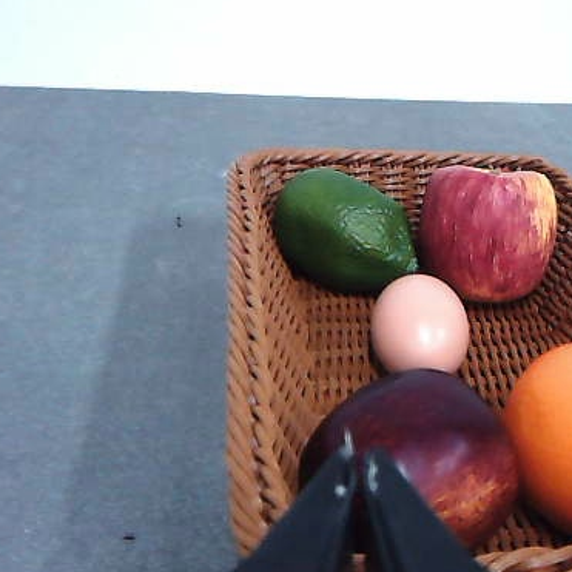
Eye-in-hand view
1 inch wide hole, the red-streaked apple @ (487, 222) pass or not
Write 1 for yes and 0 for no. 0
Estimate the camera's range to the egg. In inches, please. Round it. 11 inches
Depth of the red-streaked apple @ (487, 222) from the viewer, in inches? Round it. 13 inches
